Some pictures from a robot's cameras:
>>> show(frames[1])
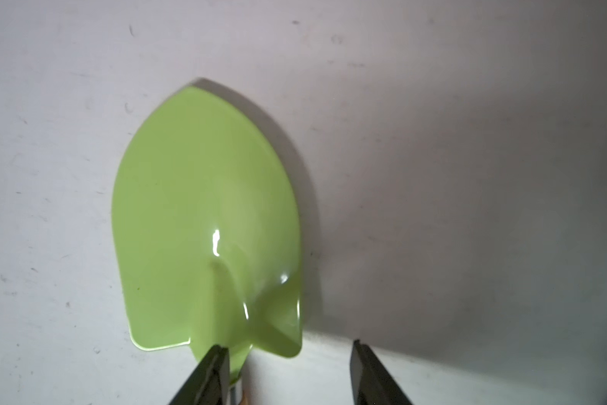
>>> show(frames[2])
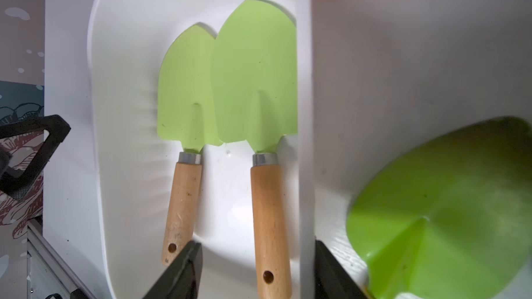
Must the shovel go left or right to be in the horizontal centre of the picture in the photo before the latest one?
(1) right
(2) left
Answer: 1
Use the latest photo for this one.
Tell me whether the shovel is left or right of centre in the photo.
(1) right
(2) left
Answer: 2
